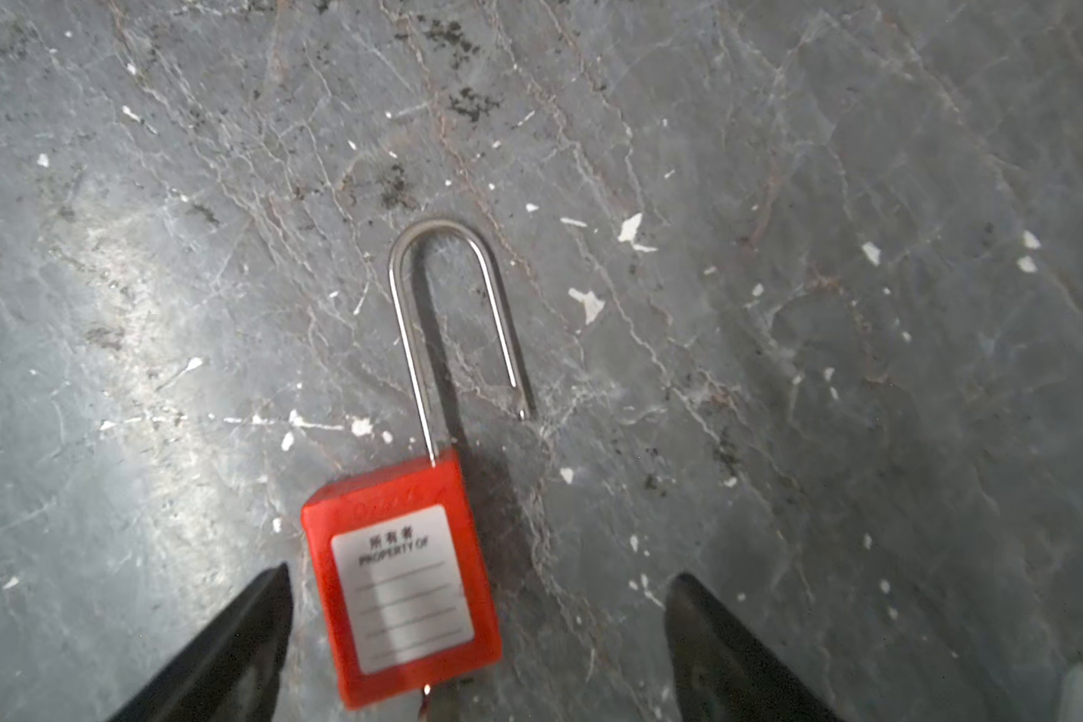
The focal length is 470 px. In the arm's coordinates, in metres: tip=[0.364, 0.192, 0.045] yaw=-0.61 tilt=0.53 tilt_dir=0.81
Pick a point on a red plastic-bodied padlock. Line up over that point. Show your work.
Red plastic-bodied padlock: pixel (389, 524)
Going straight down, the gripper lands at: (466, 551)
Gap right in the image ≈ -0.018 m
Gap up in the image ≈ 0.007 m
Image right, in the arm's axes = (cos(yaw), sin(yaw)) = (cos(-0.61), sin(-0.61)) = (0.820, -0.573)
Image up, in the arm's axes = (-sin(yaw), cos(yaw)) = (0.573, 0.820)
Move = gap right × image right + gap up × image up = -0.018 × (0.820, -0.573) + 0.007 × (0.573, 0.820) = (-0.011, 0.016) m
Target = tip + move = (0.364, 0.192) + (-0.011, 0.016) = (0.353, 0.208) m
Length of the move = √((-0.011)² + 0.016²) = 0.019 m
Lined up to begin with (within 0.02 m)? 0.019 < 0.02, so yes
